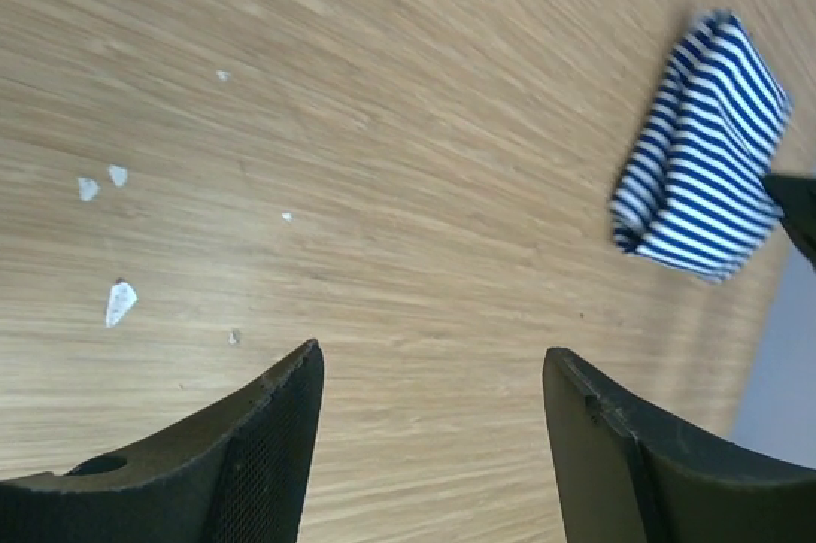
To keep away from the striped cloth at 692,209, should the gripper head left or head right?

left

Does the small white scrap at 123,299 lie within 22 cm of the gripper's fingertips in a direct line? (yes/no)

Yes.

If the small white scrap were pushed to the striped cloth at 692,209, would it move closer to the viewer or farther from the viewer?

farther

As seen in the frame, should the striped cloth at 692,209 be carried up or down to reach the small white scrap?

down

